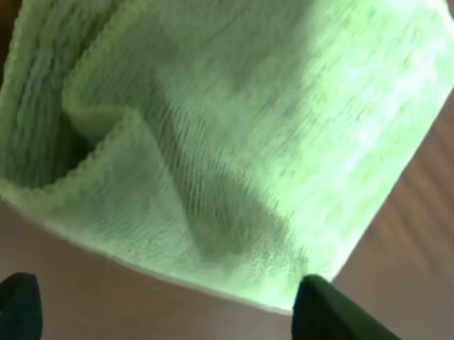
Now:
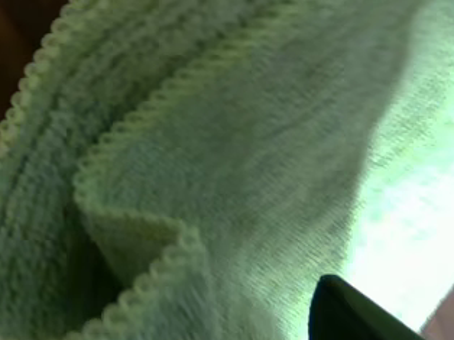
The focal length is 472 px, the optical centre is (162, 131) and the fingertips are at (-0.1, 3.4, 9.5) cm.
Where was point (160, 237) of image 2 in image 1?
[109, 124]
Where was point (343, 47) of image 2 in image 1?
out of view
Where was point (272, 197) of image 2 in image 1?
[225, 91]
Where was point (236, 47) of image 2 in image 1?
out of view
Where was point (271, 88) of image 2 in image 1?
[192, 8]
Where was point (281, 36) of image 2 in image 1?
out of view
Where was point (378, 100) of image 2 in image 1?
[291, 3]
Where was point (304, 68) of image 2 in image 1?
out of view
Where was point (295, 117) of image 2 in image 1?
[221, 26]
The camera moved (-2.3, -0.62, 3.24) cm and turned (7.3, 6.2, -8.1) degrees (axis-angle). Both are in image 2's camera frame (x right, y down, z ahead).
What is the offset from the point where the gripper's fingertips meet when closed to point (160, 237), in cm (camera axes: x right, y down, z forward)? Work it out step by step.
In image 1: (109, 124)
Lens distortion: small
Without the rotation = (109, 124) rotated by (-7.3, -6.2, 8.1) degrees = (53, 173)
Disparity in x = 53 − 160 = -107 px
Pixels from centre = 53 − 162 = -109 px
Depth = (focal length × move right − pixels from centre × move ahead) / disparity = (472 × (-2.3) − (-109) × 3.24) / (-107) = (-1085.6 − (-353.16)) / (-107) = -732.44 / (-107) = 6.8 cm
Right of the camera = (x − centre x) × depth / focal length = (160 − 162) × 6.8 / 472 = 0.0 cm
Down from the camera = (y − centre y) × depth / focal length = (237 − 131) × 6.8 / 472 = 1.5 cm
From the fingertips = (right, down, depth) − fingertips = (0.0, 1.5, 6.8) − (-0.1, 3.4, 9.5) = (0.1, -1.9, -2.7) cm
Would the fingertips close on that exact spot? no
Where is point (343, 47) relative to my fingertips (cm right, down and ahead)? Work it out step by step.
In image 1: out of view, so can't triangulate
Depth by eye ≈ 8.7 cm
Right of the camera = (x − centre x) × depth / focal length = (343 − 162) × 8.7 / 472 = 3.3 cm
Down from the camera = (y − centre y) × depth / focal length = (47 − 131) × 8.7 / 472 = -1.5 cm
From the fingertips = (right, down, depth) − fingertips = (3.3, -1.5, 8.7) − (-0.1, 3.4, 9.5) = (3.4, -4.9, -0.8) cm
Would the fingertips close on that exact spot? no
